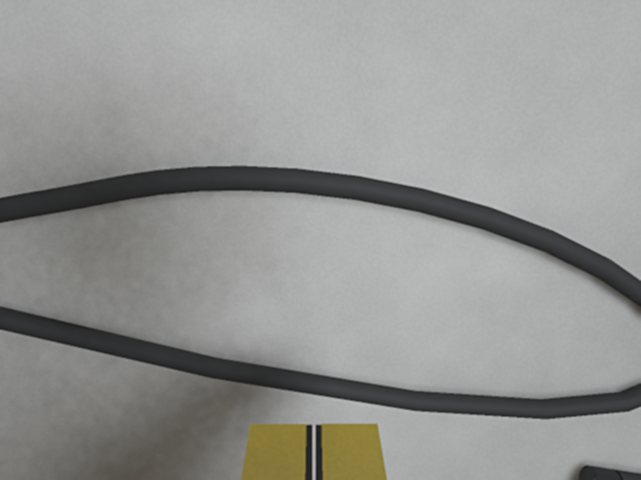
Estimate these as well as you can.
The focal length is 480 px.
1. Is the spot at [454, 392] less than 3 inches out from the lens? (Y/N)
N
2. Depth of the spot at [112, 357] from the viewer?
approximately 6.1 inches
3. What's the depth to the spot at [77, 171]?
approximately 5.1 inches
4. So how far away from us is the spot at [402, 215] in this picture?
approximately 5.5 inches
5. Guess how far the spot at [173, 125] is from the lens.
approximately 5.0 inches
